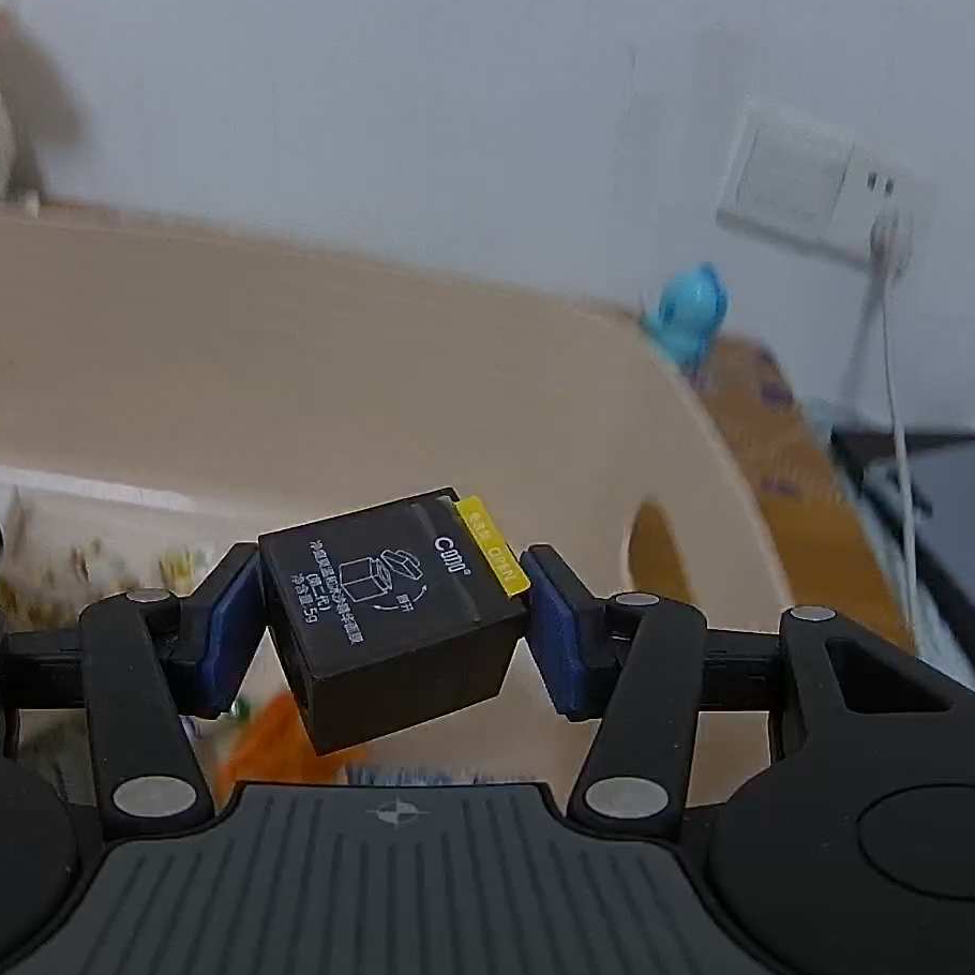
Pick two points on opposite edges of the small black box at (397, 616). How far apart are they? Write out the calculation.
True span ~ 3.8 cm
Opposite edges: (363, 510), (431, 719)
Apparent span = sqrt((431 - 363)**2 + (719 - 510)**2) = 220 px
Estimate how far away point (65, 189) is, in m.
0.584
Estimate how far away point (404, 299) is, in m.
0.282
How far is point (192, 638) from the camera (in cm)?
10.0
